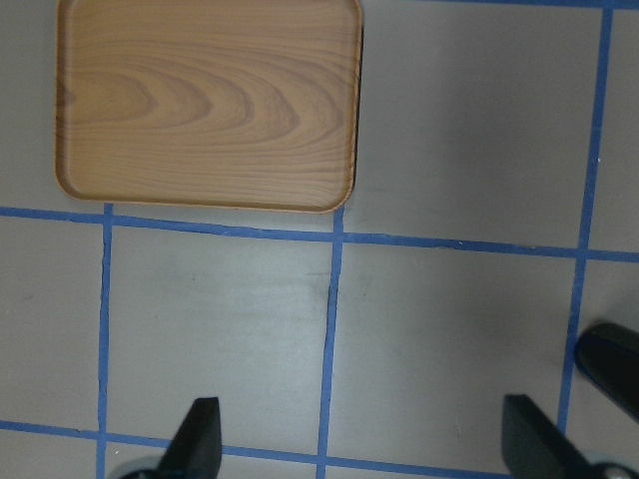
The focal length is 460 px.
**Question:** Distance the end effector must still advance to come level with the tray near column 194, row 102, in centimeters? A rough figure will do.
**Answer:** 32 cm

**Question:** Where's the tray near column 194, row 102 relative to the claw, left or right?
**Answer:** Left

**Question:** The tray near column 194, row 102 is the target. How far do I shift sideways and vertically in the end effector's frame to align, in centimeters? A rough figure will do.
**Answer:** Left: 14 cm, up: 16 cm

